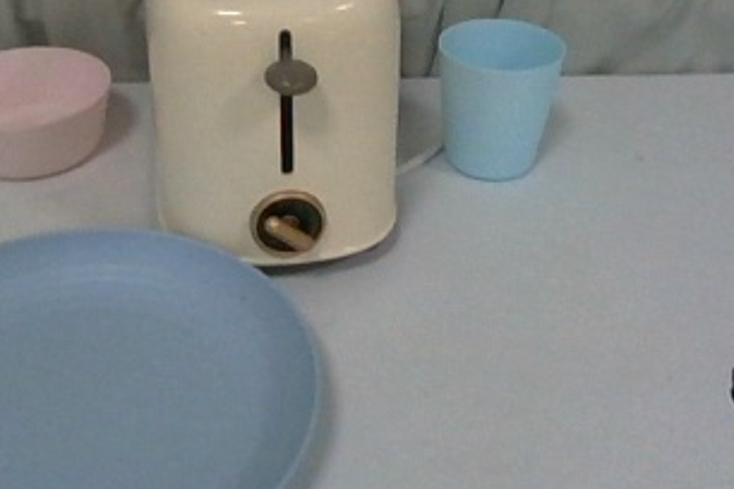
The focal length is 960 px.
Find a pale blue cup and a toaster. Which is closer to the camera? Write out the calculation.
Pale blue cup: at (507, 94), depth ~ 56.2 cm
Toaster: at (272, 58), depth ~ 45.4 cm
Compare the depths: 45.4 < 56.2
Closer to the camera: toaster
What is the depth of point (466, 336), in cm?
48.2
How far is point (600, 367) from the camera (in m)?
0.46
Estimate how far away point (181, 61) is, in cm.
46.6
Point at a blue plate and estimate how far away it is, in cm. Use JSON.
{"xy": [145, 377], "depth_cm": 45.5}
